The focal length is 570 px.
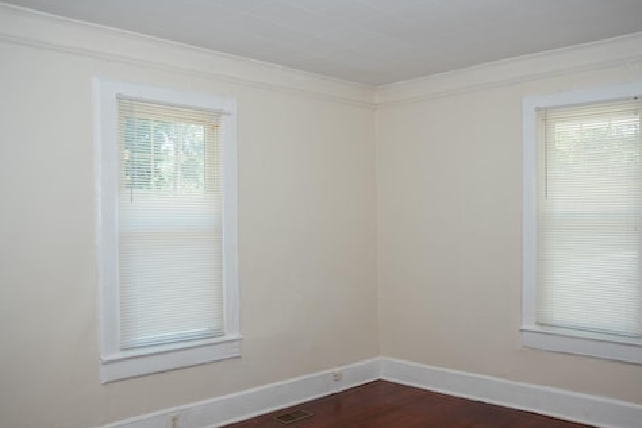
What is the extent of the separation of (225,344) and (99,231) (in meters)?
1.27

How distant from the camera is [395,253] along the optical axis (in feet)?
17.8

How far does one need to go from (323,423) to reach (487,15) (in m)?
3.08

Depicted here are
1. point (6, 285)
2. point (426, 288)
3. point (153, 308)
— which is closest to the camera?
point (6, 285)

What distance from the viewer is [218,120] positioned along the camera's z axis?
4400mm

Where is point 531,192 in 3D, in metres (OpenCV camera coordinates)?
(1.67, -0.17, 4.45)

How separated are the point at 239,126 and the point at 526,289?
2.62 metres

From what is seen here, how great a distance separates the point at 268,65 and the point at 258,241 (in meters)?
1.42

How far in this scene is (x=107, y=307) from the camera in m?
3.72

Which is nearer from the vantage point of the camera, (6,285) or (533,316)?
(6,285)

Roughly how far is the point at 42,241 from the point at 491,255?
11.0ft

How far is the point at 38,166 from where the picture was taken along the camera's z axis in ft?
11.5

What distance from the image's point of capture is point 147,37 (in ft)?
13.0

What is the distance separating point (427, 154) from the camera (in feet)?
16.9

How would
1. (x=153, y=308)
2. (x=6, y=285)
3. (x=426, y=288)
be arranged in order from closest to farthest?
(x=6, y=285)
(x=153, y=308)
(x=426, y=288)

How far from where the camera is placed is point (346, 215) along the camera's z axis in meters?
5.30

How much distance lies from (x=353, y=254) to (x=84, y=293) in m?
2.48

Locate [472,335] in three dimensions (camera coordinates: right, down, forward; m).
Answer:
(1.30, 1.05, 4.80)

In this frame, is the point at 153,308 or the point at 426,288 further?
the point at 426,288

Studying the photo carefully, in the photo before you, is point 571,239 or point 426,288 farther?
point 426,288

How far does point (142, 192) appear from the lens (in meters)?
3.97

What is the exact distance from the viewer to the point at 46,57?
3568 mm

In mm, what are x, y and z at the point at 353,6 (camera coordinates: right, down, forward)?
(192, -1221, 3391)
